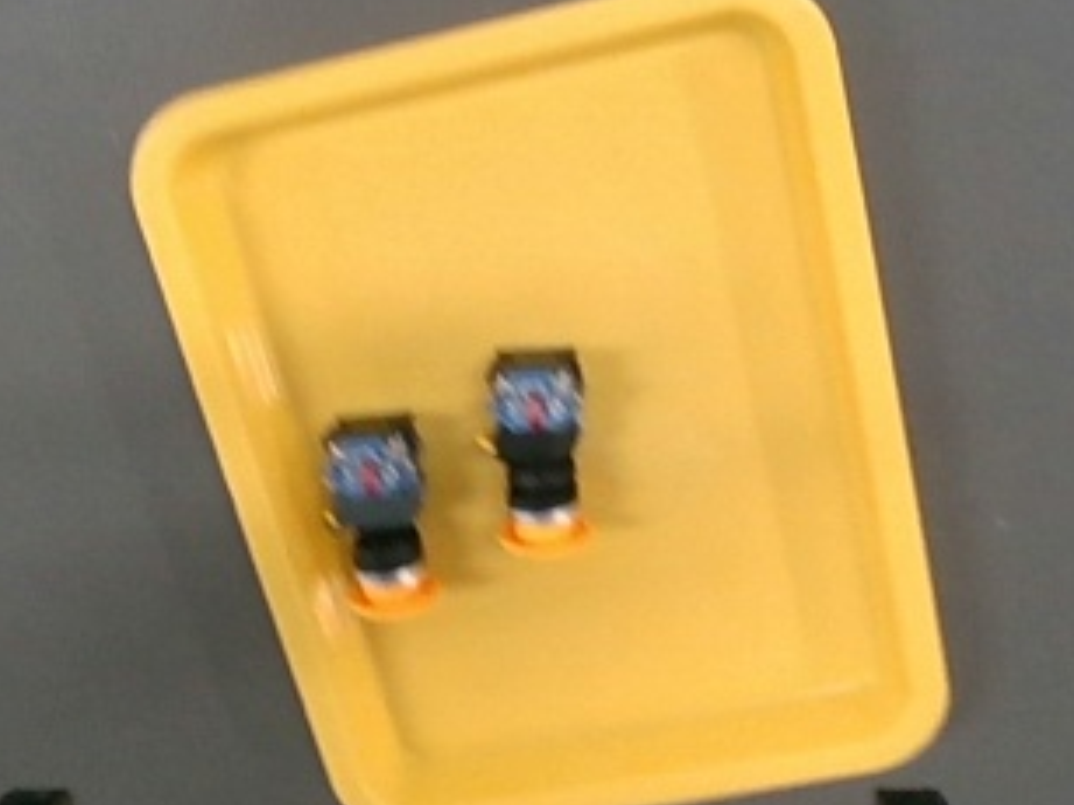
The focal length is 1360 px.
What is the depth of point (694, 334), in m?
0.542
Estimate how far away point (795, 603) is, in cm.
57.8
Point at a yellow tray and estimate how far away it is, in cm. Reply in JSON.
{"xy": [617, 180], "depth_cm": 52.3}
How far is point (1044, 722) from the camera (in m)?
0.586
